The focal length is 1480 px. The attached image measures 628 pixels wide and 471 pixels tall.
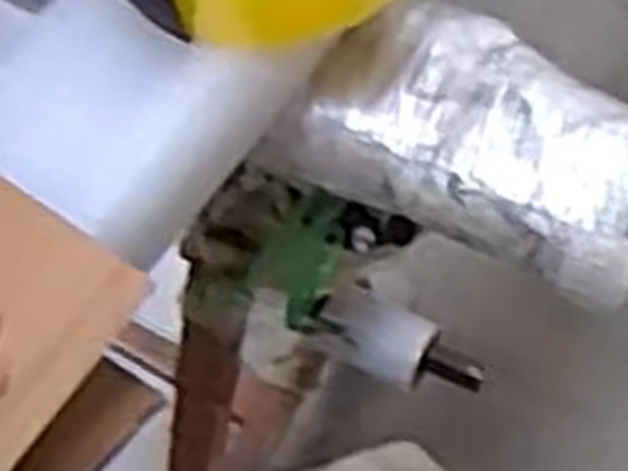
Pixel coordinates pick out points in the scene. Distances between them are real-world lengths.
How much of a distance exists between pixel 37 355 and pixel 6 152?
0.108 metres

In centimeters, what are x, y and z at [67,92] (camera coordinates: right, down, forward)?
(-9.9, -5.7, 60.0)

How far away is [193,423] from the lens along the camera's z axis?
96.9 centimetres

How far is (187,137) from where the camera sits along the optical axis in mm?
597

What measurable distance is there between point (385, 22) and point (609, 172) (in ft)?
0.384

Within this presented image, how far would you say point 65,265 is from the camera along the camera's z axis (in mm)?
535

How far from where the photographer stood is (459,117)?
0.632 m

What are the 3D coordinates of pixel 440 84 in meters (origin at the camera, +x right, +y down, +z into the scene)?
(0.054, -0.065, 0.634)

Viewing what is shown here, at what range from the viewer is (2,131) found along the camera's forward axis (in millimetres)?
602

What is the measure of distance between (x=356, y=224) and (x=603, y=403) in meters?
0.798

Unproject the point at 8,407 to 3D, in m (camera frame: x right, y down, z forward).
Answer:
(-0.103, 0.058, 0.519)

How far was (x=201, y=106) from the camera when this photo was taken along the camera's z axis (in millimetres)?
596

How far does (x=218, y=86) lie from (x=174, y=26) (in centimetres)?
3.3

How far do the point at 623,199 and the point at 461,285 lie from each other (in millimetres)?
871

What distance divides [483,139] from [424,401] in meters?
0.848

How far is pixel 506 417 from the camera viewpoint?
145.8cm

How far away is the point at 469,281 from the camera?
148.9cm

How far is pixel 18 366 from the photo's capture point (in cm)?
52.3
